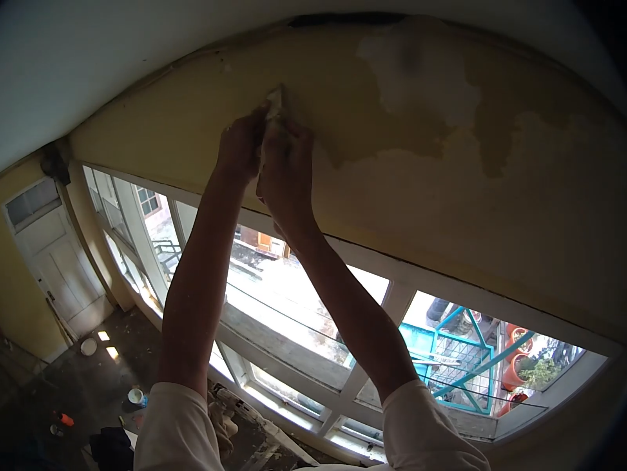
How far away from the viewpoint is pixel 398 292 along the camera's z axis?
0.394 metres

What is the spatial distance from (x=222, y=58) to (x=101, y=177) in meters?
1.854

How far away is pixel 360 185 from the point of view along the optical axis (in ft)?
1.031

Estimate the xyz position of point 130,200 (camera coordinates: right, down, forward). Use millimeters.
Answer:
(-1043, -208, 1084)

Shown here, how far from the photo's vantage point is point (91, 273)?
2084 mm

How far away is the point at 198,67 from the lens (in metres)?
0.318

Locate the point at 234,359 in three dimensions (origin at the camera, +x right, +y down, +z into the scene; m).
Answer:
(-0.444, 0.724, 1.215)

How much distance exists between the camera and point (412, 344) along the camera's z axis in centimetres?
156.7

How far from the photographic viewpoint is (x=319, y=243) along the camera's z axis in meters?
0.230

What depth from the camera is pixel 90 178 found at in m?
1.541

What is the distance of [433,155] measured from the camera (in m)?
0.241

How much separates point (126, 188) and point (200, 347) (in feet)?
4.144

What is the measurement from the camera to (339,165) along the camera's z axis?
310mm

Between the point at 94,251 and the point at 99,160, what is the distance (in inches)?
79.65

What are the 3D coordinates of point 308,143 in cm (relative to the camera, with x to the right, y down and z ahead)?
(-0.4, -9.9, 24.8)
